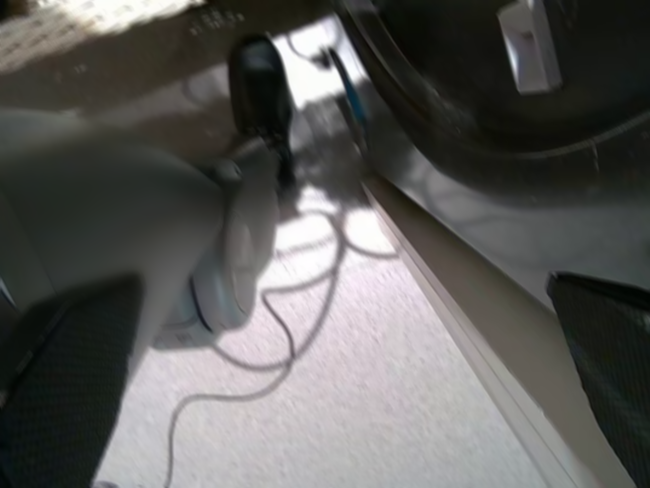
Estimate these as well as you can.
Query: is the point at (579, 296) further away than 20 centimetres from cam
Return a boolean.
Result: false
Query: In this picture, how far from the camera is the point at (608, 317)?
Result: 8.8 centimetres
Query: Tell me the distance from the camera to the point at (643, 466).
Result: 8.3 centimetres
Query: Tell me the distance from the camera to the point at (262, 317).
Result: 56.9 centimetres
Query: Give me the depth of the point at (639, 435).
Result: 8.3 centimetres
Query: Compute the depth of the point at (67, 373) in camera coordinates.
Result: 7.4 centimetres
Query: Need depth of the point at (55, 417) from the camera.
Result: 6.9 centimetres
